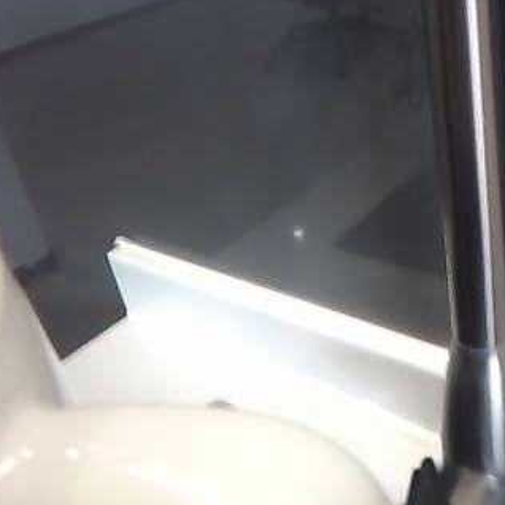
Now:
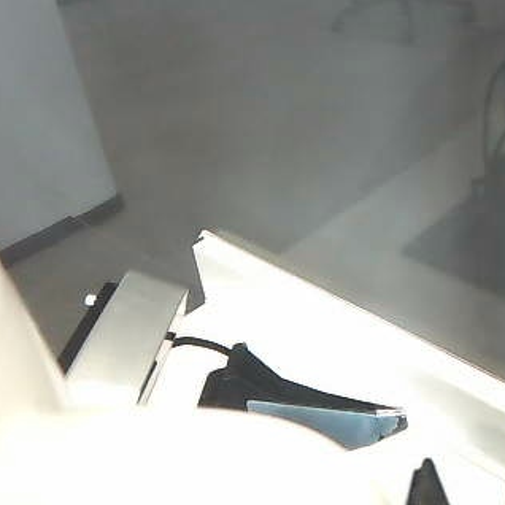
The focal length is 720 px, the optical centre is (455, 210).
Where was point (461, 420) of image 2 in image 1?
[398, 393]
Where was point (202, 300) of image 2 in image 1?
[123, 313]
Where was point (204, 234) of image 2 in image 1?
[118, 240]
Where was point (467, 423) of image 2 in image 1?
[405, 395]
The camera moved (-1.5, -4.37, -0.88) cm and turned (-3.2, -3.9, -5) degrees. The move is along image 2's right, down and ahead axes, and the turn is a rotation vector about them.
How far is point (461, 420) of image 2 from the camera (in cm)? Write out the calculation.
In image 1: (398, 393)
Lens distortion: small
Corrected for the turn = (398, 393) rotated by (3.2, 3.9, 5) degrees = (434, 347)
Disparity in y = 347 − 420 = -73 px
Pixels from centre = 347 − 210 = 137 px
Depth = (focal length × move down − pixels from centre × move ahead) ÷ disparity = (720 × (-4.37) − 137 × (-0.88)) ÷ (-73) = (-3146.4 − (-120.56)) ÷ (-73) = -3025.84 ÷ (-73) = 41.4 cm
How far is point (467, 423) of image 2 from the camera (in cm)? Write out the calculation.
In image 1: (405, 395)
Lens distortion: small
Corrected for the turn = (405, 395) rotated by (3.2, 3.9, 5) degrees = (440, 349)
Disparity in y = 349 − 423 = -74 px
Pixels from centre = 349 − 210 = 139 px
Depth = (focal length × move down − pixels from centre × move ahead) ÷ disparity = (720 × (-4.37) − 139 × (-0.88)) ÷ (-74) = (-3146.4 − (-122.32)) ÷ (-74) = -3024.08 ÷ (-74) = 40.9 cm
